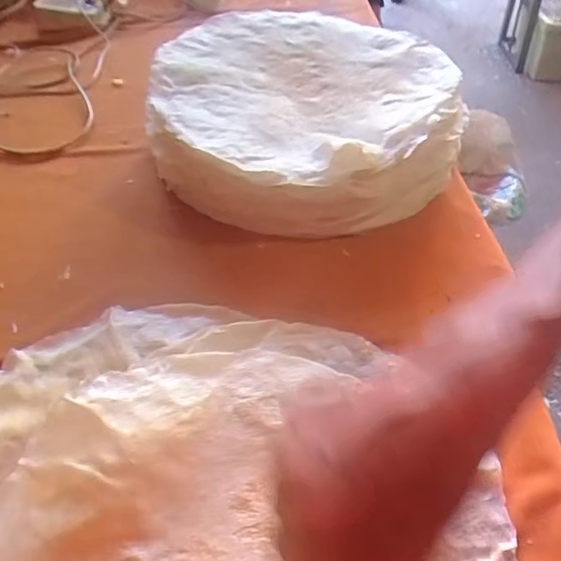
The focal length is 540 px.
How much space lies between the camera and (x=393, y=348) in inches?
19.11

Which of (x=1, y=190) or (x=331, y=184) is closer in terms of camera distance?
(x=331, y=184)

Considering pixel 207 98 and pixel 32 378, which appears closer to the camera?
pixel 32 378

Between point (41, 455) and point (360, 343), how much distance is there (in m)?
0.277

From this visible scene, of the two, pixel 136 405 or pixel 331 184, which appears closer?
pixel 136 405

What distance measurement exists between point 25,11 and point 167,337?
37.10 inches

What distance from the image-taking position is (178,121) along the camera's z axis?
603 millimetres

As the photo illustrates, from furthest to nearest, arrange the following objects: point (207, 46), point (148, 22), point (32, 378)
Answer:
point (148, 22) > point (207, 46) > point (32, 378)

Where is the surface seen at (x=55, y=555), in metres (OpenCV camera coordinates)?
(-0.150, 0.183, 0.356)

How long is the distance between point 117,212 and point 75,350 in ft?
0.738

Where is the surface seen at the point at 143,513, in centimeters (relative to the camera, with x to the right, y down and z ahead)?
(-9.7, 16.6, 38.1)

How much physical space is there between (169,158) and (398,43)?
1.186 ft

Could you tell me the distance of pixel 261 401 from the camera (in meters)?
0.445

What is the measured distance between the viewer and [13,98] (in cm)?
88.9

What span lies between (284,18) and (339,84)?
0.180m

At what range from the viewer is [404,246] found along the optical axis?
0.574m

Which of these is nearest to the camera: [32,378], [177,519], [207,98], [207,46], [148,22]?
[177,519]

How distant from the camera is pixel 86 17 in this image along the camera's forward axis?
1.076m

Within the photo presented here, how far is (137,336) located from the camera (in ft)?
1.615

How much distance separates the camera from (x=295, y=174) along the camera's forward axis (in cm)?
54.9

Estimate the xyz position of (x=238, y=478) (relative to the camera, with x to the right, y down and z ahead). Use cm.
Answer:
(-3.2, 15.1, 40.7)

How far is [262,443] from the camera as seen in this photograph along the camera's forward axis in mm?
425

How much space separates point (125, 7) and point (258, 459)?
0.995 meters
